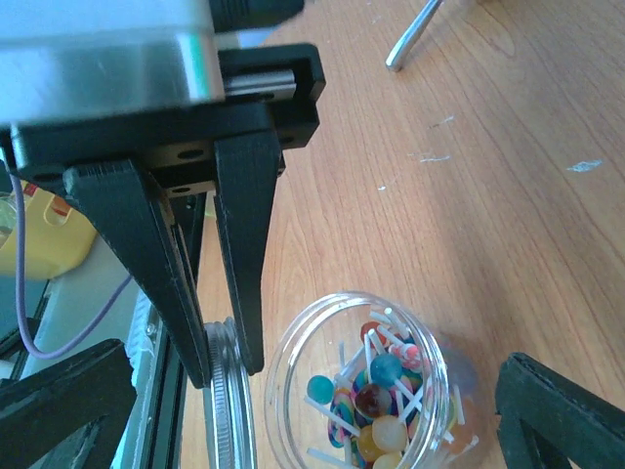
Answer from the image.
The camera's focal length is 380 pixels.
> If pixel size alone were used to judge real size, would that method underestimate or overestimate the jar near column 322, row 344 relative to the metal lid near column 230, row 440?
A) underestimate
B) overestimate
A
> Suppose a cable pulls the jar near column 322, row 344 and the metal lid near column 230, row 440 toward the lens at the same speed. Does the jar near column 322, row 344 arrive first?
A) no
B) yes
A
